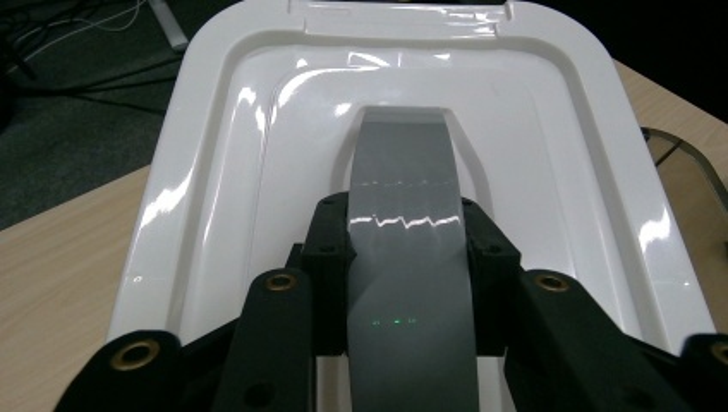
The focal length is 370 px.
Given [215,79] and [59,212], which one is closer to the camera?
[215,79]

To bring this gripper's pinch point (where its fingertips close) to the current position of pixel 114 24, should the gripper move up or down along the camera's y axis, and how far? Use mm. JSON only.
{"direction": "up", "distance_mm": 813}

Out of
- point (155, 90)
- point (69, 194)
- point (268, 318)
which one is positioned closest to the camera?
point (268, 318)

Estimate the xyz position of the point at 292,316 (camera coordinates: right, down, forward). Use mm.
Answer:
(-12, 18, 62)

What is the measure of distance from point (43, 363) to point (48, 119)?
140.6 cm

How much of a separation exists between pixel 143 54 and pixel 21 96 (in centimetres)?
45.4

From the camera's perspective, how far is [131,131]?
4.244 ft

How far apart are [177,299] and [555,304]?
83mm

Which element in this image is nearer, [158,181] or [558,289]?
[558,289]

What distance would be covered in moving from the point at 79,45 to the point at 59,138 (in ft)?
1.820

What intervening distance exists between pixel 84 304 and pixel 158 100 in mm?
1273

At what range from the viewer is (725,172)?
1.403 feet

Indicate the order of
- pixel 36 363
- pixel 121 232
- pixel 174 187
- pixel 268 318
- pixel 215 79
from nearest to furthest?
pixel 268 318 < pixel 174 187 < pixel 215 79 < pixel 36 363 < pixel 121 232

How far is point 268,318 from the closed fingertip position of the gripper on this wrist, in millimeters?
59

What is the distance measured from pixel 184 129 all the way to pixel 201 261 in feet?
0.138

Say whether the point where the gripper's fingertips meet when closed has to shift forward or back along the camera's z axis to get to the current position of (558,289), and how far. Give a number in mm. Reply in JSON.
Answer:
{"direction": "back", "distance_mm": 44}

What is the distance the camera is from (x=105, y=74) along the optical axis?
4.791ft

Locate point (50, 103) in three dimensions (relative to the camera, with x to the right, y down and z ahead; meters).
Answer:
(-1.152, -0.376, 1.363)

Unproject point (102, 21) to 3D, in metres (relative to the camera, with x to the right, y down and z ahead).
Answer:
(-1.173, -0.830, 1.661)

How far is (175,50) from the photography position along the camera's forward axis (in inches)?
60.47

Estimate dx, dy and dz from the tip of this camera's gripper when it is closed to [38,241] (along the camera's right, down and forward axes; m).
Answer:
(-0.327, 0.028, 0.247)

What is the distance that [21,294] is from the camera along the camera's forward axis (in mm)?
330

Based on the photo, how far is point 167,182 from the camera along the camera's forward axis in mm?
100

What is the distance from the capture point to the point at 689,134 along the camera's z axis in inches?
18.14

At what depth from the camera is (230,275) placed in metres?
0.096

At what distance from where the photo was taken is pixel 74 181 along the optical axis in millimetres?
1168

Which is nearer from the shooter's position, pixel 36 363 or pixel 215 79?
pixel 215 79
